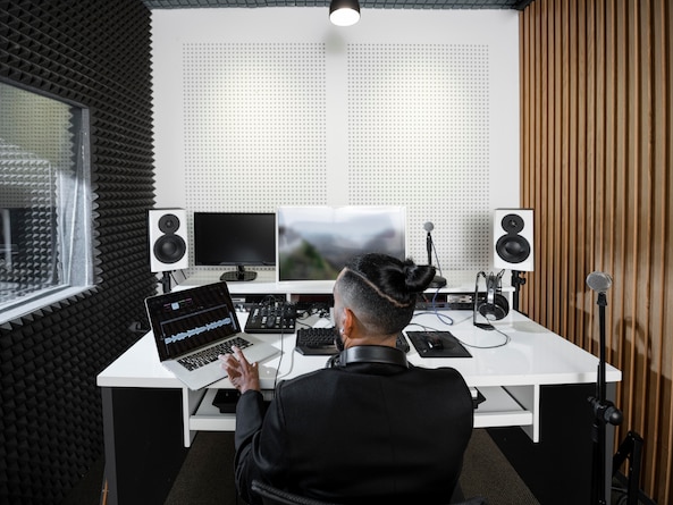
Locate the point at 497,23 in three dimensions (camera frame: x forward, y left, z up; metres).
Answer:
(3.33, -1.27, 1.81)

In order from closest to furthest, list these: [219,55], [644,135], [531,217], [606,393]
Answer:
[606,393] → [644,135] → [531,217] → [219,55]

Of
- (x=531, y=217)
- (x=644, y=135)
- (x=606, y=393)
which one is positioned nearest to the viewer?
(x=606, y=393)

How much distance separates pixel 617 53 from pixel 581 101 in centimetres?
34

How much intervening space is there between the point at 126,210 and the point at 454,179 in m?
2.44

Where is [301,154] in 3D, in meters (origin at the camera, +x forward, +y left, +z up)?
(3.33, 0.28, 0.77)

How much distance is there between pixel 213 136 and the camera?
332cm

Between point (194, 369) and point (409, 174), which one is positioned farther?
point (409, 174)

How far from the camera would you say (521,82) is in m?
3.33

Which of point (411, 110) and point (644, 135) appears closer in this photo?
point (644, 135)

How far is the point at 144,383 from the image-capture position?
152 centimetres

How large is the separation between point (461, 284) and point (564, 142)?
3.71 ft

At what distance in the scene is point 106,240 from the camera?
2.59m

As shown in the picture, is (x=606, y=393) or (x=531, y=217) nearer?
(x=606, y=393)

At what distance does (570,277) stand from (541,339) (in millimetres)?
971

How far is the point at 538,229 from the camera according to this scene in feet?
10.2

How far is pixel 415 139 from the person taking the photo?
333 cm

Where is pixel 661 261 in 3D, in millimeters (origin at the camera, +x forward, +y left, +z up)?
(1940, -1492, -42)

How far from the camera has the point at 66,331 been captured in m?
2.18

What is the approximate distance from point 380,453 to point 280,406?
9.5 inches

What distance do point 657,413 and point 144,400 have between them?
7.64 ft

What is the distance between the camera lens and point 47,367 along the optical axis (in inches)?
79.7

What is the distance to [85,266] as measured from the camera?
2.50 m
